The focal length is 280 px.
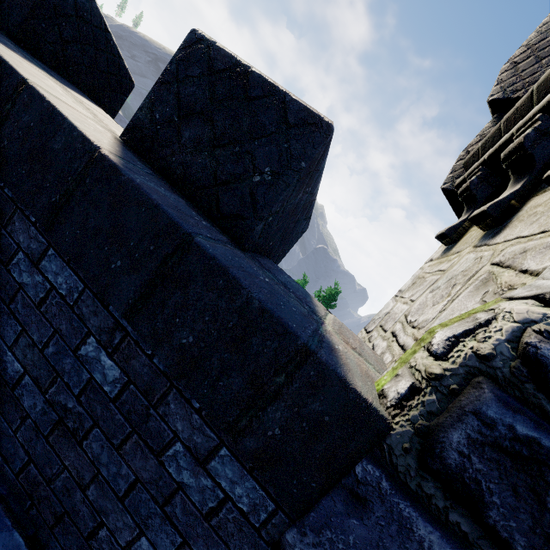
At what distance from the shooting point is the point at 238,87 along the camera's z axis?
188cm

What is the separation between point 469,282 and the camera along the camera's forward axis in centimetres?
185

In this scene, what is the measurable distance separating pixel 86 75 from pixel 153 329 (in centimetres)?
350

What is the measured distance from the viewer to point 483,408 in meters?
0.89

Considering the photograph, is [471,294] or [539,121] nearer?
[471,294]

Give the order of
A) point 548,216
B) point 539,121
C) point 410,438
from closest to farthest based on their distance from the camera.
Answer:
point 410,438 < point 548,216 < point 539,121

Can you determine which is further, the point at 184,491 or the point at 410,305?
the point at 410,305

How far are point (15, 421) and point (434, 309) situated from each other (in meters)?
2.67

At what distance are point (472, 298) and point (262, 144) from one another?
5.28ft

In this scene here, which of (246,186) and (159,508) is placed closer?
(159,508)

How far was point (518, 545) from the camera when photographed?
86 centimetres

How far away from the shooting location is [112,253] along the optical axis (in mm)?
1333

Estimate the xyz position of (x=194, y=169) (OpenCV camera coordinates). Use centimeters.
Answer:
(-57, -75, 195)

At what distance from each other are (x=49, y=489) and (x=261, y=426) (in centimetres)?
122

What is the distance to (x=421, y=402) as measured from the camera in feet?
3.18

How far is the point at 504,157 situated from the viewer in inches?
95.4

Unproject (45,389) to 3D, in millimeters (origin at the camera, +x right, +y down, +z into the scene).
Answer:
(-1182, 592, 1419)

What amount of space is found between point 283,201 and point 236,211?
33cm

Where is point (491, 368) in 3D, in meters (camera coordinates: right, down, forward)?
(0.71, 0.31, 0.90)

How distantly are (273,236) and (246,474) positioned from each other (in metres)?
1.60

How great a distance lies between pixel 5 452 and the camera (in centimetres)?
148

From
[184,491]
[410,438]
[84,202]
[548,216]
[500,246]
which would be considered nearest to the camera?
[410,438]

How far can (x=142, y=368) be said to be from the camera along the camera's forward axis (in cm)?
127
